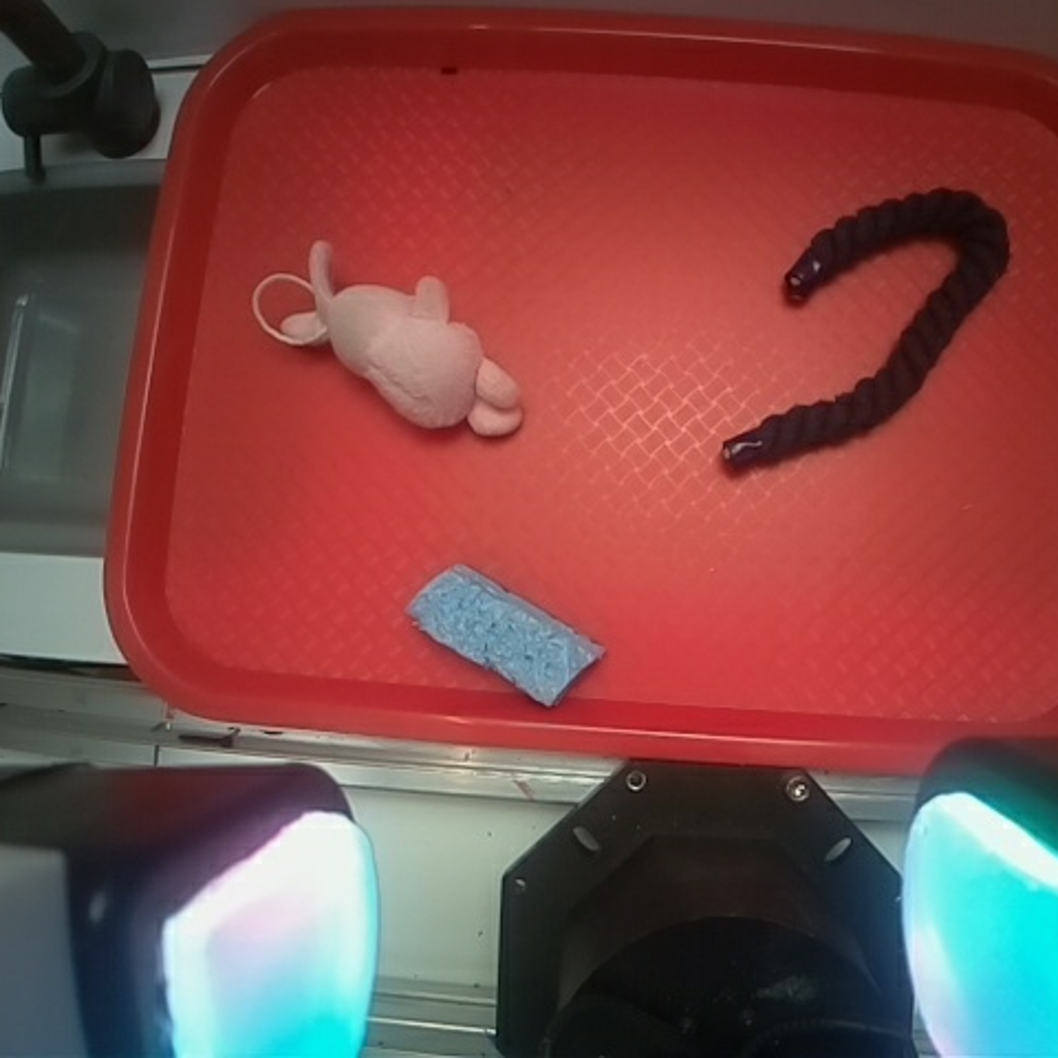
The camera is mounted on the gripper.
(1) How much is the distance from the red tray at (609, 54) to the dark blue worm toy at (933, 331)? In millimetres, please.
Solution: ~186 mm
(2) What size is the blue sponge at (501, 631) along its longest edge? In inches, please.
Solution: ~3 in
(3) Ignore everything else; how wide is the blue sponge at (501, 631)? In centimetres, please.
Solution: ~3 cm
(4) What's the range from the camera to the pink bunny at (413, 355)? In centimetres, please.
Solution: ~27 cm
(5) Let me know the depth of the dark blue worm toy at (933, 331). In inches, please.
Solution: ~12 in
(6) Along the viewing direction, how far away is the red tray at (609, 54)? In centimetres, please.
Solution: ~31 cm
